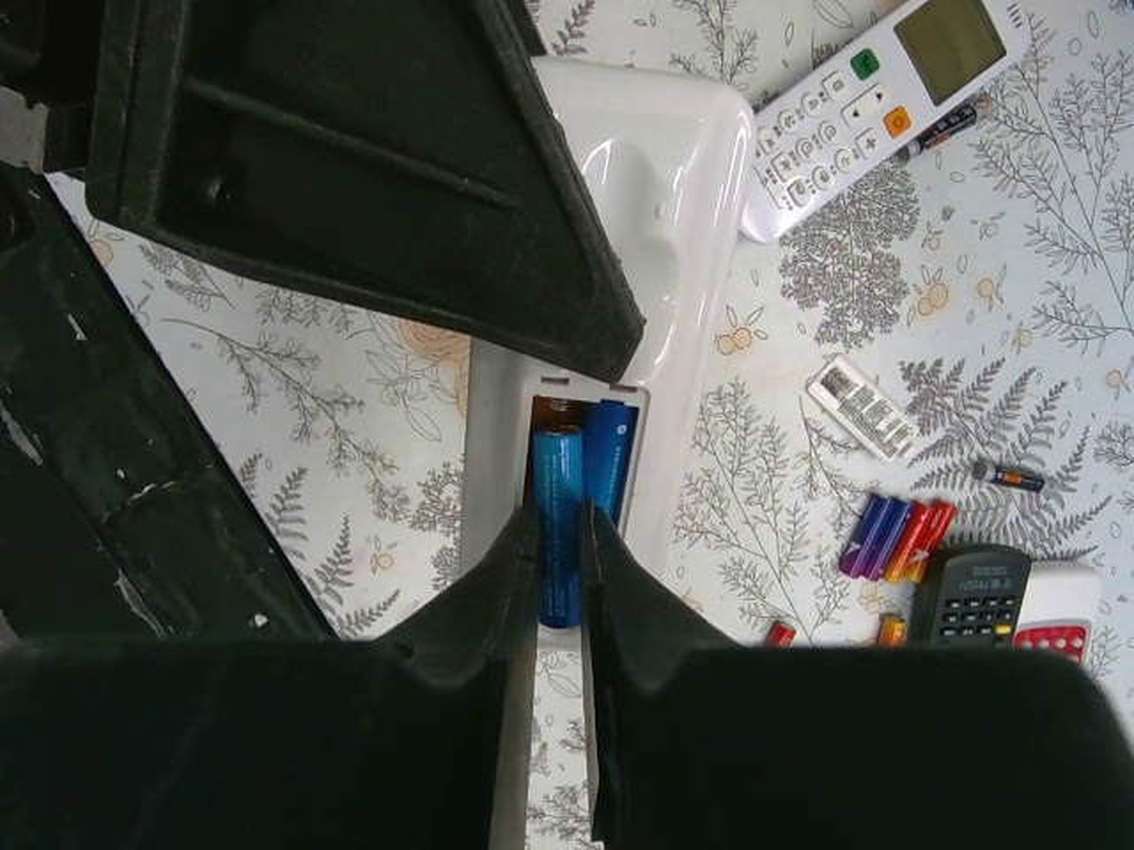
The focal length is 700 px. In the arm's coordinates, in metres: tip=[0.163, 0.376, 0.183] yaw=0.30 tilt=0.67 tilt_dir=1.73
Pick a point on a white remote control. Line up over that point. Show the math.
White remote control: at (911, 69)
Going straight down, the gripper lands at: (561, 522)
Offset right in the picture ≈ 0.154 m
Offset up in the picture ≈ 0.135 m
Picture right, in the arm's axes = (cos(yaw), sin(yaw)) = (cos(0.30), sin(0.30)) = (0.955, 0.296)
Picture up, in the arm's axes = (-sin(yaw), cos(yaw)) = (-0.296, 0.955)
Move = offset right × picture right + offset up × picture up = 0.154 × (0.955, 0.296) + 0.135 × (-0.296, 0.955) = (0.107, 0.175) m
Target = tip + move = (0.163, 0.376) + (0.107, 0.175) = (0.270, 0.551) m
Distance to move = √(0.107² + 0.175²) = 0.205 m
Lined up already (within 0.02 m)? 0.205 ≥ 0.02, so no
